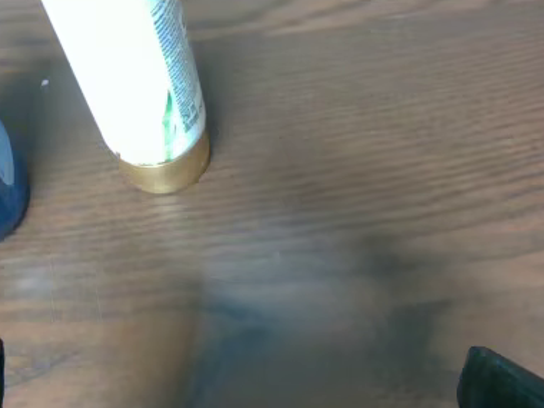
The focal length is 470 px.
pixel (308, 265) depth from viewpoint = 20.9 centimetres
pixel (189, 198) depth from viewpoint = 22.7 centimetres
pixel (520, 401) depth from viewpoint = 7.7 centimetres
pixel (338, 22) depth from viewpoint = 29.7 centimetres
pixel (119, 106) depth from viewpoint = 17.6 centimetres
pixel (367, 254) depth from viewpoint = 21.3 centimetres
